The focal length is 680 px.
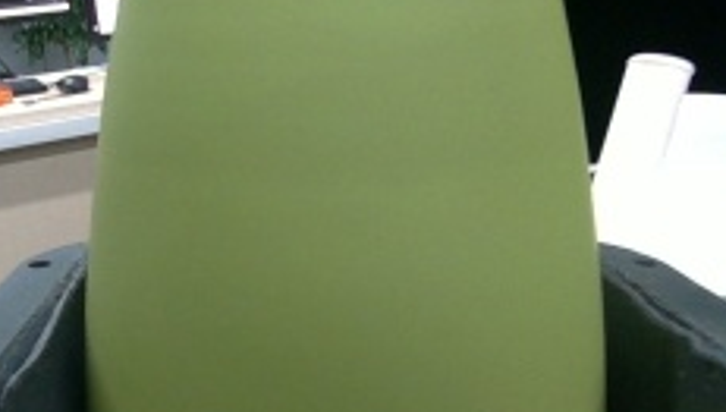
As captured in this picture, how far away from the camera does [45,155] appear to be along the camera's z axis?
131.1 cm

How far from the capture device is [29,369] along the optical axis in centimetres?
7.0

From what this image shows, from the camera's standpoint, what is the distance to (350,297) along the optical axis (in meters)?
0.066

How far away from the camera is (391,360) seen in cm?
6.7

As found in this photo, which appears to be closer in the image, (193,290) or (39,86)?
(193,290)

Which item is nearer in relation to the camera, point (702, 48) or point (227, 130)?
point (227, 130)

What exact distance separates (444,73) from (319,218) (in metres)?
0.018

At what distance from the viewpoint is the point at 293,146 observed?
0.065 m

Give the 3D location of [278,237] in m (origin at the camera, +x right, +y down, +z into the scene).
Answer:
(-0.008, 0.003, 0.066)

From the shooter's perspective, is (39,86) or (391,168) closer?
(391,168)

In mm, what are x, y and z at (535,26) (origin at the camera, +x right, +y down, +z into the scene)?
(17, -18, 73)

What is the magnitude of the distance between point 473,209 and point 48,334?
50mm

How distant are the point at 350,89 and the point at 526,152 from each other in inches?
0.77

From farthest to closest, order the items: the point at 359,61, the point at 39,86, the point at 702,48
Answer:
the point at 39,86 → the point at 702,48 → the point at 359,61

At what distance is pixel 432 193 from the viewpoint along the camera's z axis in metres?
0.067

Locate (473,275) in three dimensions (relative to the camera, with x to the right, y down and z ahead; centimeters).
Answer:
(1.1, 0.7, 6.9)

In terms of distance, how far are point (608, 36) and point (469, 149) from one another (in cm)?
134.6

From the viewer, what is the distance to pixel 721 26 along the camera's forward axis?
1137mm

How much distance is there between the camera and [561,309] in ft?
0.247

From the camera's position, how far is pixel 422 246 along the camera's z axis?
6.7cm

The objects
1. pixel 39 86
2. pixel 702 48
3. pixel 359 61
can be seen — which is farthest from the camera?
pixel 39 86

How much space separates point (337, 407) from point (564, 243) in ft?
0.098
